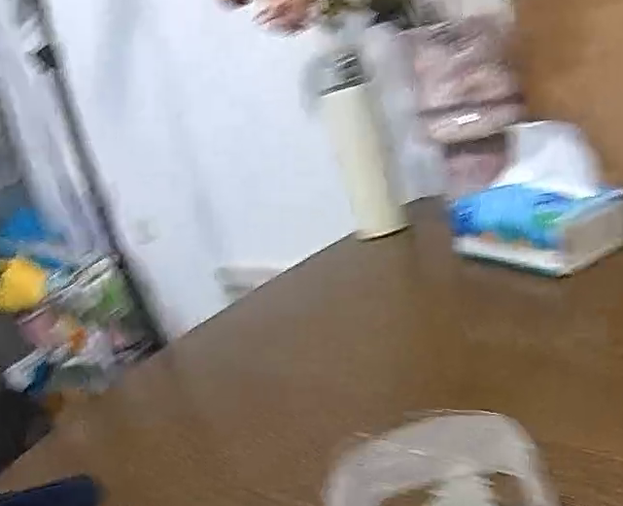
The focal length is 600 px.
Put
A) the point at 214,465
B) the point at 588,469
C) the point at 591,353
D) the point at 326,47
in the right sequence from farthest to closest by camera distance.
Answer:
the point at 326,47
the point at 214,465
the point at 591,353
the point at 588,469

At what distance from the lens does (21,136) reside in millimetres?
2459

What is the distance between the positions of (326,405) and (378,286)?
196mm

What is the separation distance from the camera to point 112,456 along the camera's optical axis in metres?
0.437

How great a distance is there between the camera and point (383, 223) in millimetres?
722

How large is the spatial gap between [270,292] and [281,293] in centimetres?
1.7

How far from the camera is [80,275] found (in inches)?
73.47

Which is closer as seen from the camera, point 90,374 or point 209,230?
point 209,230

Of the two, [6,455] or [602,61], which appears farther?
[6,455]

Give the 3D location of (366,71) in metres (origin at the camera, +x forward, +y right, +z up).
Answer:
(0.686, 0.054, 0.216)

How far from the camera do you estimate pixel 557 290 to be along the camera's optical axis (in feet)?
1.441

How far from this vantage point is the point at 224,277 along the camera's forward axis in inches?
59.50

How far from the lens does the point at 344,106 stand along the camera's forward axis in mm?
685

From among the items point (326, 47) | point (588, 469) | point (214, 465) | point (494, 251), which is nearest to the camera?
point (588, 469)

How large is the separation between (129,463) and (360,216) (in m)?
0.418

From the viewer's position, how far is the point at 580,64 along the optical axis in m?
0.575

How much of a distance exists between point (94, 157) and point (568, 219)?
1.714 m

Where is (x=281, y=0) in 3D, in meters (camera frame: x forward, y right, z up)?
(0.662, -0.051, 0.298)

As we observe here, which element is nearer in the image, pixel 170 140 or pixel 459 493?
pixel 459 493

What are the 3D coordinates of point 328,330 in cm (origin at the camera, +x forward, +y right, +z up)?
(51.0, 1.5, -6.6)

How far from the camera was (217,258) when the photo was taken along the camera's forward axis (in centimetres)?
149.6

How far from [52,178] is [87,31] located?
2.865 ft

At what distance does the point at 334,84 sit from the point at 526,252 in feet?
1.040
